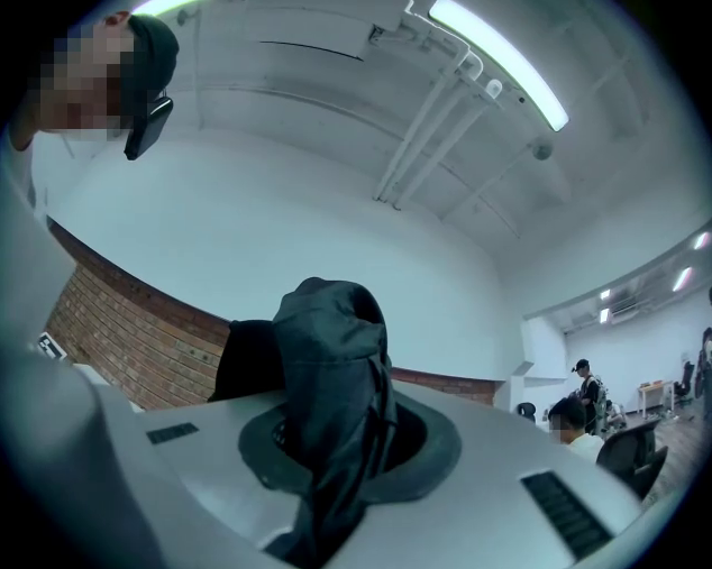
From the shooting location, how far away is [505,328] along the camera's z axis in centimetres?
150.0

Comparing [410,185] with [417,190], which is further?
[417,190]

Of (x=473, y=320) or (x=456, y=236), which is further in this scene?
(x=456, y=236)

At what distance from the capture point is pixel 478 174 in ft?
4.074

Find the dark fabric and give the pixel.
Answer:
(334,381)

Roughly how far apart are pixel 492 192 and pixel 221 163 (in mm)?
2502

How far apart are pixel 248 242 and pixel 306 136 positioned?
1190 mm

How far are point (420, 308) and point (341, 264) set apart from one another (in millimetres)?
628

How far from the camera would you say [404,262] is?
1258 millimetres

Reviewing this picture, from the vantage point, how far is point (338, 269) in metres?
1.022

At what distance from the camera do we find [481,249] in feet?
6.238

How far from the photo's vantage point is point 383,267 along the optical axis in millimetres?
1157

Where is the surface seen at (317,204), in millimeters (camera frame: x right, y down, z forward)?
(-281, -580, 1153)

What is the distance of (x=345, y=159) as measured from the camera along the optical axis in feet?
4.665

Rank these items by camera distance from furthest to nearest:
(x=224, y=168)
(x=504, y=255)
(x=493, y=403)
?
(x=504, y=255) > (x=493, y=403) > (x=224, y=168)

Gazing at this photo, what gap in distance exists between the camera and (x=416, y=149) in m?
0.996

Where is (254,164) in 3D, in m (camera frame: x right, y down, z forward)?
(-0.820, -0.978, 1.094)

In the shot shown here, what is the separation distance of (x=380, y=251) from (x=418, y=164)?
87.1cm
